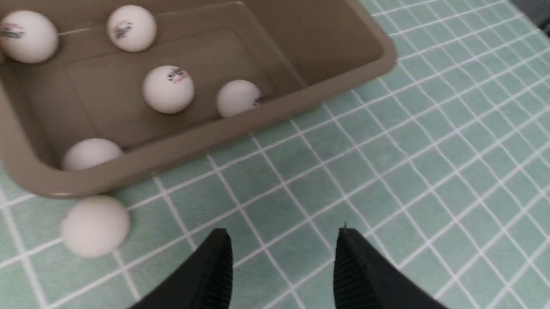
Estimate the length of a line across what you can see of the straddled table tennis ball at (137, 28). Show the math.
Real size ~ 4.1 cm
Endpoints: (107, 28), (156, 28)
Apparent size = 156 - 107 = 49 px
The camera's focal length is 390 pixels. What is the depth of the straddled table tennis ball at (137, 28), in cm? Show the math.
Depth = focal length * real size / apparent size = 390 * 4.1 / 49 = 32.6 cm
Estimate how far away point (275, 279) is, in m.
0.293
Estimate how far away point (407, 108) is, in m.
0.440
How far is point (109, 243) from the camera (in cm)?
25.0
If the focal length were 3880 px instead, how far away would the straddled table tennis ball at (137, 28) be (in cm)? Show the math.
Depth = focal length * real size / apparent size = 3880 * 4.1 / 49 = 324.7 cm
